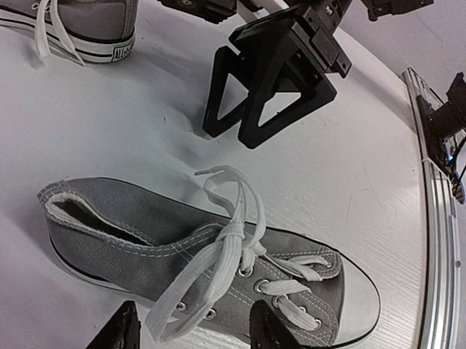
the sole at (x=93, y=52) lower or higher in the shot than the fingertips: higher
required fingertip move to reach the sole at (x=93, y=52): left 3.8 inches, up 3.4 inches, forward 7.5 inches
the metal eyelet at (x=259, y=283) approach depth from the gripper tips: 1.6 inches
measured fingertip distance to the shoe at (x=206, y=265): 1.1 inches
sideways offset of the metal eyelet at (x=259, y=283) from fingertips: right 1.4 inches
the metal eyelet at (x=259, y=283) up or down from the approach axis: down
